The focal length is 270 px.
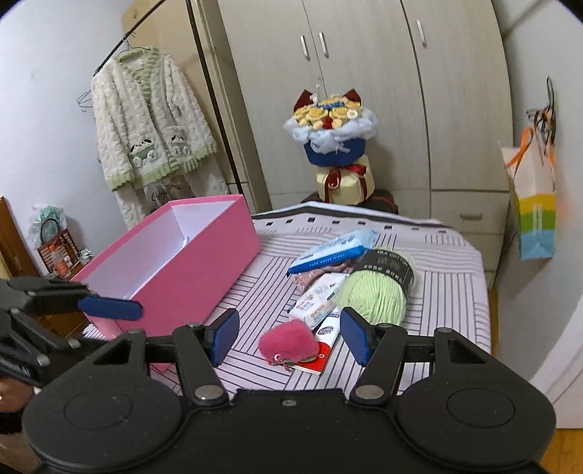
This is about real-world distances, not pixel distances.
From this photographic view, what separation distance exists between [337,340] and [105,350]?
26.5 cm

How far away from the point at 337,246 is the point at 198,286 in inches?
7.68

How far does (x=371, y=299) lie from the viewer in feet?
0.84

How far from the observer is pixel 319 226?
0.54 m

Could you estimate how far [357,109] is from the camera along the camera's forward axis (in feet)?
2.30

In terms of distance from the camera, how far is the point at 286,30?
0.77m

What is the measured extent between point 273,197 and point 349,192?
471 millimetres

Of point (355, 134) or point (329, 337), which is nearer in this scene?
point (329, 337)

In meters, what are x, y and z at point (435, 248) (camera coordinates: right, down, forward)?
(0.239, -0.008, 0.398)

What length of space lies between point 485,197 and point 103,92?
63.11 inches

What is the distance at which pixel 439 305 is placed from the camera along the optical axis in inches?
11.87

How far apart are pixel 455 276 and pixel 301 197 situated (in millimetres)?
899

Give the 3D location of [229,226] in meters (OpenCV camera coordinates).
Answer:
(-0.091, -0.040, 0.413)

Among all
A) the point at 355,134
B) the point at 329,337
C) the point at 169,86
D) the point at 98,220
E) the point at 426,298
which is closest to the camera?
the point at 329,337

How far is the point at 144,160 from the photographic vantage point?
1.00 m

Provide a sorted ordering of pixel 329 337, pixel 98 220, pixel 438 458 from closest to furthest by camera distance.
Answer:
pixel 438 458 < pixel 329 337 < pixel 98 220

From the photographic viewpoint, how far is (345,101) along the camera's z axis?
2.351ft

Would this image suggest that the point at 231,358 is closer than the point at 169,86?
Yes

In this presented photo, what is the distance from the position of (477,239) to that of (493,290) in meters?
0.29

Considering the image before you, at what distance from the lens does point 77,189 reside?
1233 mm

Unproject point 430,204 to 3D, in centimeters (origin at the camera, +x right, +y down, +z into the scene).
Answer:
(56.1, -19.1, 96.0)

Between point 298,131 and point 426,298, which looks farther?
point 298,131

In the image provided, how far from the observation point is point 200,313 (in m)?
0.36
